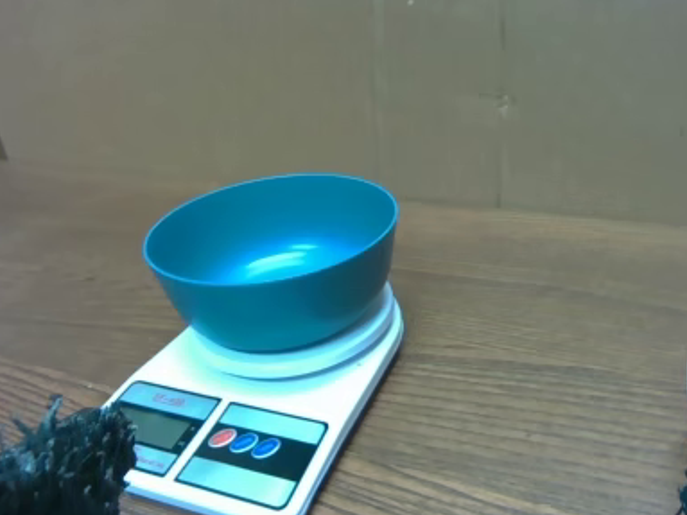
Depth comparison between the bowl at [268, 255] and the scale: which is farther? bowl
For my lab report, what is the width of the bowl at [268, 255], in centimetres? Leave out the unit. 13.7
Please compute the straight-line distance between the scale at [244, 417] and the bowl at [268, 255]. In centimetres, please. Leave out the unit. 15.2
